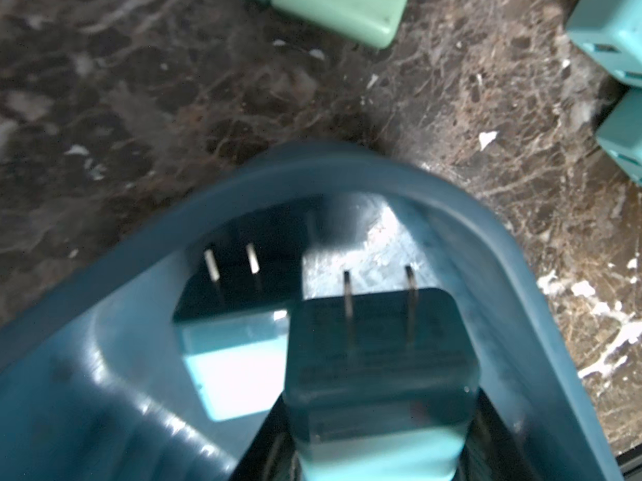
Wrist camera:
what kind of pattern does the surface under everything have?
marbled, with pale veins and specks
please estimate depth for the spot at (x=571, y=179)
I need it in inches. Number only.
5.3
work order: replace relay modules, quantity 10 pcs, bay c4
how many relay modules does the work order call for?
10 pcs
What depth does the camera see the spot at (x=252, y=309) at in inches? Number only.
4.4
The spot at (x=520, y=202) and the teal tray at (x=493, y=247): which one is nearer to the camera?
teal tray at (x=493, y=247)
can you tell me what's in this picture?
a close-up from above of a blue-teal container holding two dark-topped blocks with metal prongs, on a brown marbled surface with a few greenish blocks around it.
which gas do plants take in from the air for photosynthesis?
carbon dioxide
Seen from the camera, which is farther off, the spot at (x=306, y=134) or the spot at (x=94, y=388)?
spot at (x=94, y=388)
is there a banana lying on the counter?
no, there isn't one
